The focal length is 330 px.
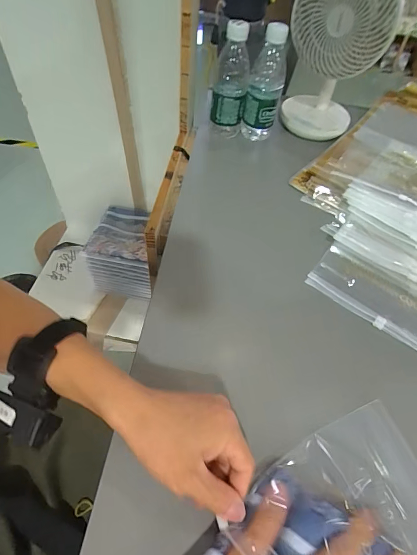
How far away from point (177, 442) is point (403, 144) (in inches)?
26.21

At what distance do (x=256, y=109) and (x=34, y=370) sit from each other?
1.763 feet

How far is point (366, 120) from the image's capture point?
2.213ft

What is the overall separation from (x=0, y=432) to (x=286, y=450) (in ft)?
1.070

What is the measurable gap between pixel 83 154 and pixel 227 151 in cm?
36.5

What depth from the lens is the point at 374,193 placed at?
20.48 inches

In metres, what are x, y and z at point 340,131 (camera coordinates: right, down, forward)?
(0.255, -0.282, 0.638)

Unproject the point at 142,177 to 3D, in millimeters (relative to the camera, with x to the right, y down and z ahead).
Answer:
(-176, -269, 889)

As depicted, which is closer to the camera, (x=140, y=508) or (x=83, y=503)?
(x=140, y=508)

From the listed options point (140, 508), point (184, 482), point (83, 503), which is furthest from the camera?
point (83, 503)

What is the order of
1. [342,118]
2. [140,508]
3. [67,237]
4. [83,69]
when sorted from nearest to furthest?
[140,508]
[83,69]
[342,118]
[67,237]

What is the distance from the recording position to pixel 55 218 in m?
1.554

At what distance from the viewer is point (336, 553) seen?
0.257 metres

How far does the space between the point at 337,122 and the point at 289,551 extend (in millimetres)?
658

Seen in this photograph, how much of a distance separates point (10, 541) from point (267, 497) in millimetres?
270

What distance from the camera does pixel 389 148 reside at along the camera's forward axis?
626 millimetres

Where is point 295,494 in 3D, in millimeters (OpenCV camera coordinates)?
(75, 189, 289)

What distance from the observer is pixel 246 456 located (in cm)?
28.1

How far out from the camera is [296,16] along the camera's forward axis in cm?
53.2

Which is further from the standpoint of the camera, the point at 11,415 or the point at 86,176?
the point at 86,176

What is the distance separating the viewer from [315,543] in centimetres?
26.2

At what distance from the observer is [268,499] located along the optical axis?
0.283 metres

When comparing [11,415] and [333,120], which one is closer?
[11,415]
